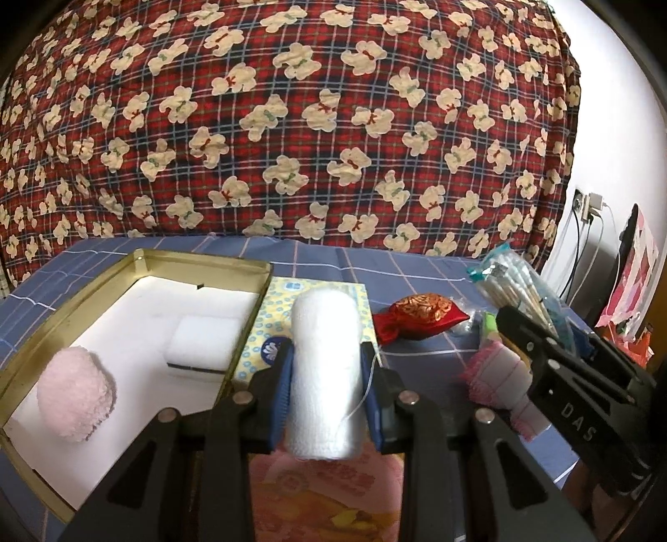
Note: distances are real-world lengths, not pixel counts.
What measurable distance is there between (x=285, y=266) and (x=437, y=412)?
334 mm

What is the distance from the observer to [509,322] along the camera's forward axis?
125mm

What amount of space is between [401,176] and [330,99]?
196 mm

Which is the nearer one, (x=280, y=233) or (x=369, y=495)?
(x=369, y=495)

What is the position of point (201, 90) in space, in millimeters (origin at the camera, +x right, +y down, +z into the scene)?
(-206, -320, 289)

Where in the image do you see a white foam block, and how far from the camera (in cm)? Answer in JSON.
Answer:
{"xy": [204, 344], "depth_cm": 17.6}

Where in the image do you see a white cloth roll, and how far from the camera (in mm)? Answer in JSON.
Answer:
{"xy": [323, 367], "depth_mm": 98}

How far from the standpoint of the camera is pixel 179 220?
1.371ft

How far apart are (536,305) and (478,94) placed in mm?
500

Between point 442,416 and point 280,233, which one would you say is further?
point 280,233

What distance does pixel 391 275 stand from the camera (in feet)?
1.315

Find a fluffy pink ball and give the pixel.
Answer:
(75, 396)

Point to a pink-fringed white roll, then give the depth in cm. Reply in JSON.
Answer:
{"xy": [496, 375], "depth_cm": 16.7}

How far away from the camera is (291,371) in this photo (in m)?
0.101

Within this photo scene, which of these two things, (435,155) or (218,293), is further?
(435,155)

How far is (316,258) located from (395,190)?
0.676 ft

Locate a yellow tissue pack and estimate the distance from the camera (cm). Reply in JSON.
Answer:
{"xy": [275, 309], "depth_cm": 19.3}

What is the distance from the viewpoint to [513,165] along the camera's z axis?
409 millimetres

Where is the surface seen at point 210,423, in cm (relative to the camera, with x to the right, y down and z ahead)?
(-3.5, 4.2, 6.3)

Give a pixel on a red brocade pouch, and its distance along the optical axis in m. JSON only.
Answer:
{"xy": [417, 317], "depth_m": 0.253}

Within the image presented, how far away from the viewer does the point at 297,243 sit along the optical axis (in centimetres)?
45.2

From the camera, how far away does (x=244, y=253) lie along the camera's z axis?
40.3cm

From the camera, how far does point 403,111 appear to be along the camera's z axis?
0.361 m
